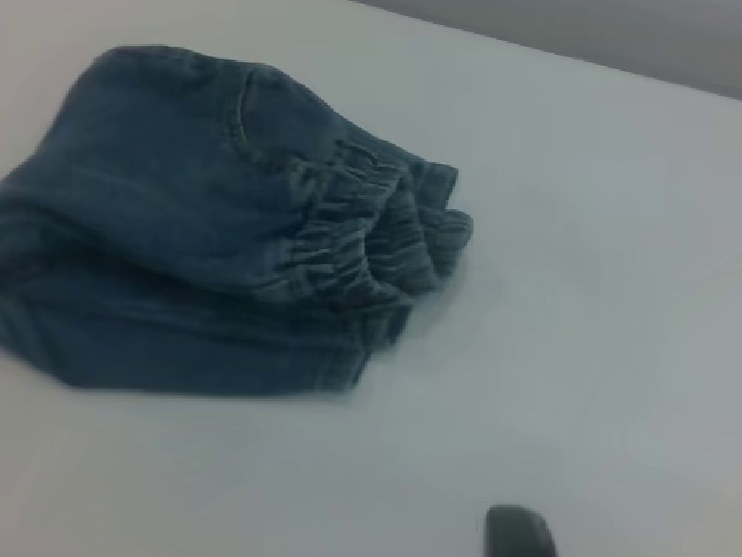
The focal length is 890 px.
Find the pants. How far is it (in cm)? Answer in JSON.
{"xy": [165, 245], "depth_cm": 47.9}
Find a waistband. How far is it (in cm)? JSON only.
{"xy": [370, 239], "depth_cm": 48.7}
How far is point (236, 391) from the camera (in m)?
0.492
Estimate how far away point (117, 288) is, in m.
0.492
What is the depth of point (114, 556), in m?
0.436
